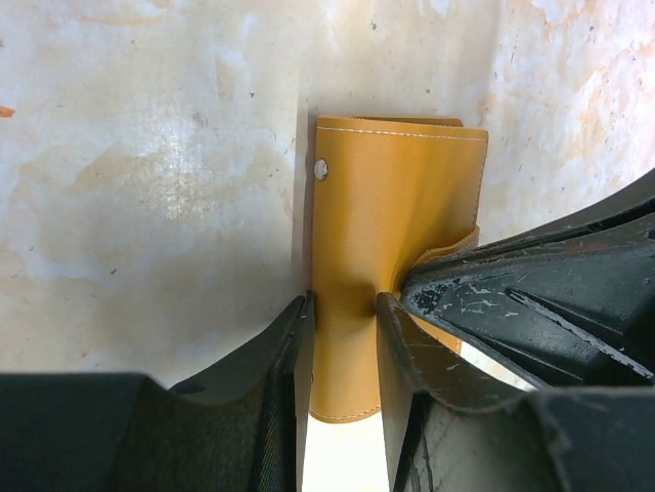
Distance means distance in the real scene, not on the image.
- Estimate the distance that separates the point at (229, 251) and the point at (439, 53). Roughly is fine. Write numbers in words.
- Eleven centimetres
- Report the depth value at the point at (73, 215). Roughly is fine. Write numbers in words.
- Ten centimetres
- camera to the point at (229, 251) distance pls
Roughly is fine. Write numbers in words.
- Thirteen centimetres
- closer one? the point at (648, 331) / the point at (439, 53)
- The point at (648, 331)
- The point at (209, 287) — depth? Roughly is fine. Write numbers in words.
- Thirteen centimetres
